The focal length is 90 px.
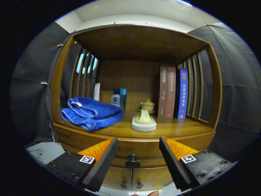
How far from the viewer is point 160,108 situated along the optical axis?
0.379 m

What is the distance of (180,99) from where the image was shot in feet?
1.147

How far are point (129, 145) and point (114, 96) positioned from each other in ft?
1.196

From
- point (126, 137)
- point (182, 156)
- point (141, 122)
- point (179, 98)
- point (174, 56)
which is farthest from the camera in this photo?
point (174, 56)

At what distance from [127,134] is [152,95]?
38.4cm

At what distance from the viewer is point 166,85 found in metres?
0.368

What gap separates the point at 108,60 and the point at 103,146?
1.947 feet

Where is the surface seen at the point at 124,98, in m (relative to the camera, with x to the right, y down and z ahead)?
(-0.030, 0.004, 0.477)

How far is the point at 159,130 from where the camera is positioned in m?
0.236

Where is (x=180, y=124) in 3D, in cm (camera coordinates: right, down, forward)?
(18.2, 11.2, 27.8)

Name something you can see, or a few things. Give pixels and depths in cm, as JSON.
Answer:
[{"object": "counter", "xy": [178, 129], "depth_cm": 23.4}, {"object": "small lidded cup", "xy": [148, 106], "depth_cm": 44.8}, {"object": "drawer", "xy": [137, 147], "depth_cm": 18.4}, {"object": "folded blue towel", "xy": [90, 113], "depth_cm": 24.6}]

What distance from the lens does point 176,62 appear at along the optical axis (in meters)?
0.472

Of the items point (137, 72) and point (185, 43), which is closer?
point (185, 43)

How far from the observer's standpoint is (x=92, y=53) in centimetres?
42.1

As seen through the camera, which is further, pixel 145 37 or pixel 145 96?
pixel 145 96

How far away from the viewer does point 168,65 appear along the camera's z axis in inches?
20.85

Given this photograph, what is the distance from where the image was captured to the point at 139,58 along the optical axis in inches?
19.91

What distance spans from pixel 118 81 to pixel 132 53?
219mm
